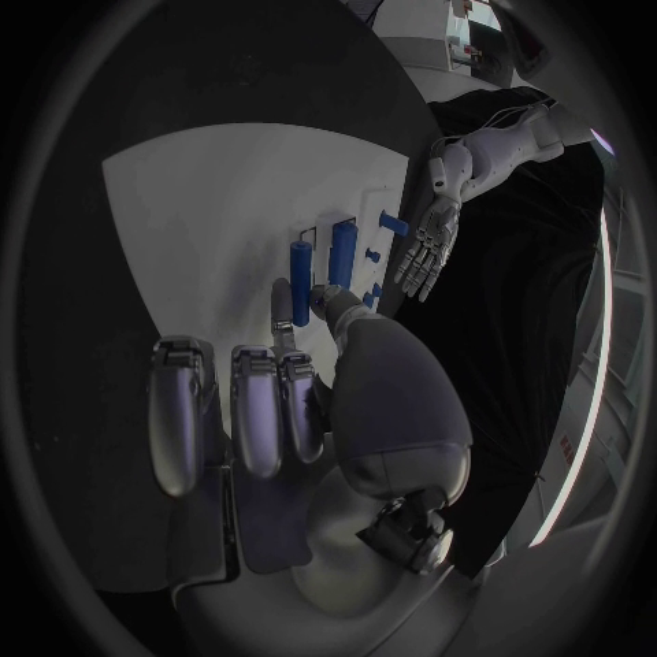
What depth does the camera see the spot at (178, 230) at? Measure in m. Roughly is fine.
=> 0.08 meters.
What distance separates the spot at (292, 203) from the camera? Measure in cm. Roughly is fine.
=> 13 centimeters.
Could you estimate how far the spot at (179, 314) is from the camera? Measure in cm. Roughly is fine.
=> 10 centimeters.
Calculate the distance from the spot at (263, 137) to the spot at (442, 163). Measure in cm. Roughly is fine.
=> 42 centimeters.
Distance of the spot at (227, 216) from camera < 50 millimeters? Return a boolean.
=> False
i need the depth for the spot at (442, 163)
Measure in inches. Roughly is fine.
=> 12 inches.
